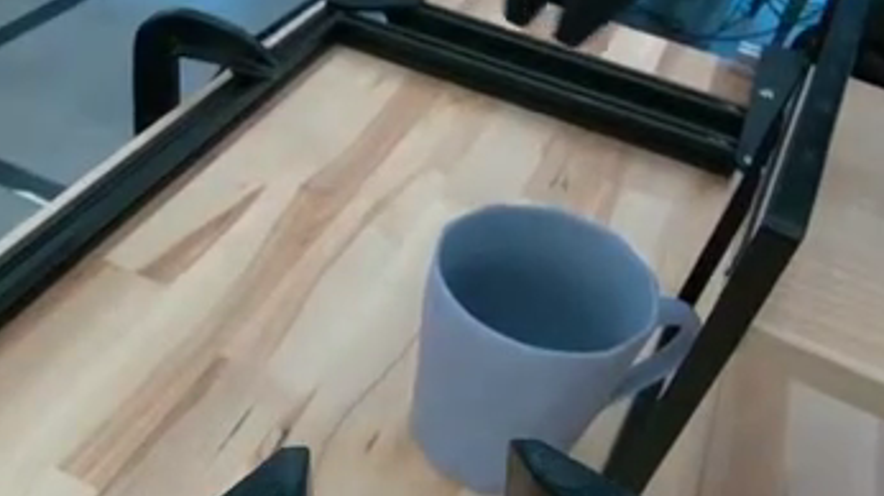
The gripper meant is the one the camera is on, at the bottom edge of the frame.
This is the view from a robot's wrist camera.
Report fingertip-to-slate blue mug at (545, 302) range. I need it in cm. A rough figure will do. ~27 cm
